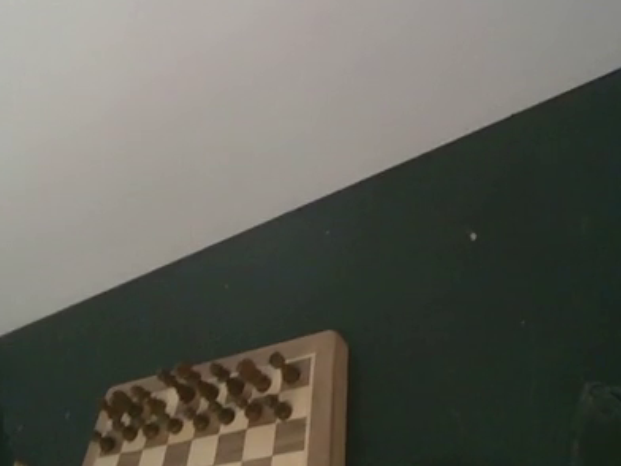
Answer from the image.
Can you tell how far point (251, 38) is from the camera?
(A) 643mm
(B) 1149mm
A

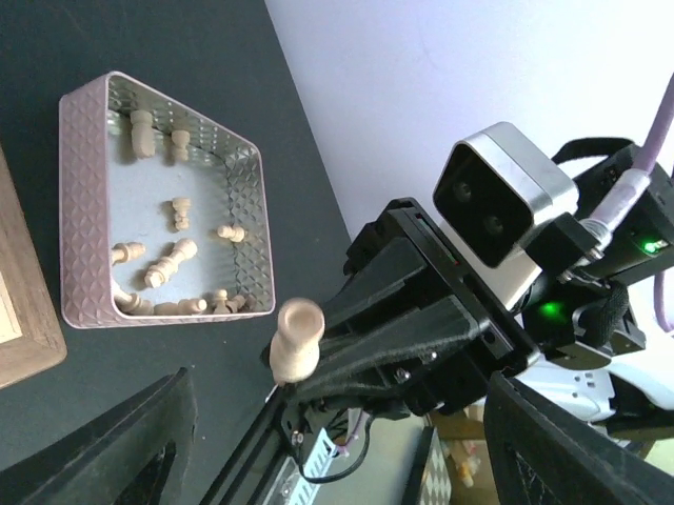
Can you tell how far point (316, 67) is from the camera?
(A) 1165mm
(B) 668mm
B

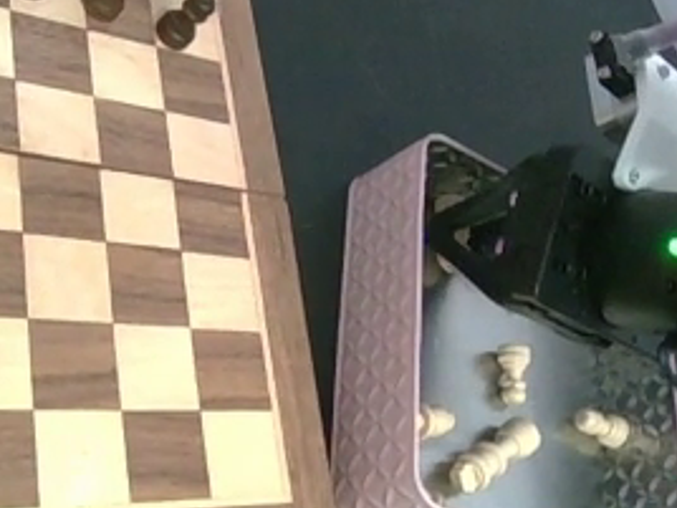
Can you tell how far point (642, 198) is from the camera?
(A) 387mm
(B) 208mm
A

